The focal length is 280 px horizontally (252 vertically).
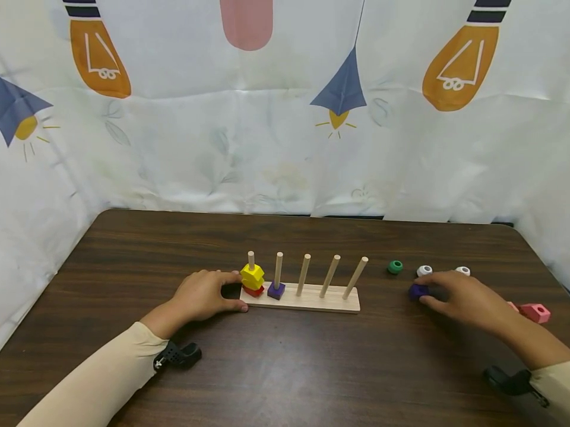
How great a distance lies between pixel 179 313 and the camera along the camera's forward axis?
40.0 centimetres

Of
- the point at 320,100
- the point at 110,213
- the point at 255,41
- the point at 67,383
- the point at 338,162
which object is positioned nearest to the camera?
the point at 67,383

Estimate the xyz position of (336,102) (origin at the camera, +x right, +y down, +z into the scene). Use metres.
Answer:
(0.082, -0.200, 0.454)

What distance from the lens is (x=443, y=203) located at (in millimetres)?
645

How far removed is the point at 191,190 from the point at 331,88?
378mm

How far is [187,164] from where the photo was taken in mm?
566

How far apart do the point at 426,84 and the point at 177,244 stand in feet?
1.86

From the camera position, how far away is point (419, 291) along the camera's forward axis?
1.707ft

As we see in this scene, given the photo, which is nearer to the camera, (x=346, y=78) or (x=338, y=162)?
(x=346, y=78)

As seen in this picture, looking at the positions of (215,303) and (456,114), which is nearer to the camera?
(215,303)

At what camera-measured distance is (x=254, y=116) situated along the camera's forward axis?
508mm

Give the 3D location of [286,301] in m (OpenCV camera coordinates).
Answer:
(0.001, 0.180, 0.506)

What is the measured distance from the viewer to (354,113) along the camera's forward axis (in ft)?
1.68

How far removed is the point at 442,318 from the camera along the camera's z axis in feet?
1.70

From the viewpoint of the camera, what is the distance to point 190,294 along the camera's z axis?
0.43 m

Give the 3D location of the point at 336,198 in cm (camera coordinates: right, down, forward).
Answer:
(12.1, -3.9, 66.3)

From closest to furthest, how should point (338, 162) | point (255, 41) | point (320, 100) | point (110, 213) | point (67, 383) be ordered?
point (67, 383)
point (255, 41)
point (320, 100)
point (338, 162)
point (110, 213)

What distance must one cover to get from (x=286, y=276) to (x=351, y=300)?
0.13 meters

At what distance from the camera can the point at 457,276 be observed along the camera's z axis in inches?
18.73

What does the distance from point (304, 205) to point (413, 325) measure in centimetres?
34.4

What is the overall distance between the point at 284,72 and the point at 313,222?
36.8cm

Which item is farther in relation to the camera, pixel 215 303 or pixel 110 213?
pixel 110 213

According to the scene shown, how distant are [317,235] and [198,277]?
0.962 ft
